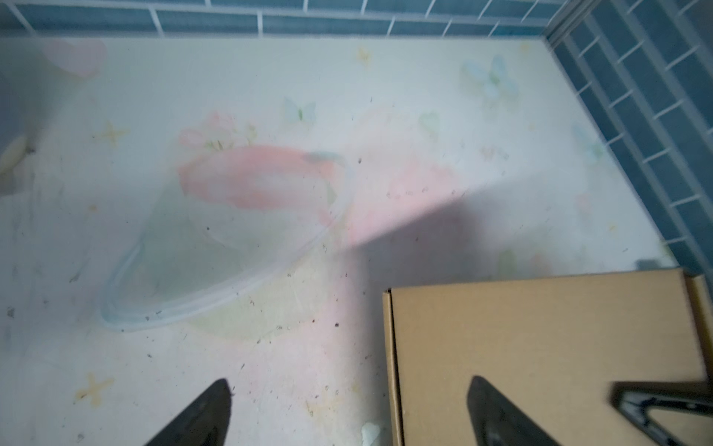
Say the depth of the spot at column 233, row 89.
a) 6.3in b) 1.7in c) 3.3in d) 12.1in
d
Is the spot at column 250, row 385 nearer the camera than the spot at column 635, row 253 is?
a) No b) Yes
b
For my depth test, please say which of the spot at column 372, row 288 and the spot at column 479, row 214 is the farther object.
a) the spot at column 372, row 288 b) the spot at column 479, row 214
b
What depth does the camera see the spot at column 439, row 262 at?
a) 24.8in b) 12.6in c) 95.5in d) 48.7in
b
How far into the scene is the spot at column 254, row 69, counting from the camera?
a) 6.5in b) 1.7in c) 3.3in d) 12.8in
d
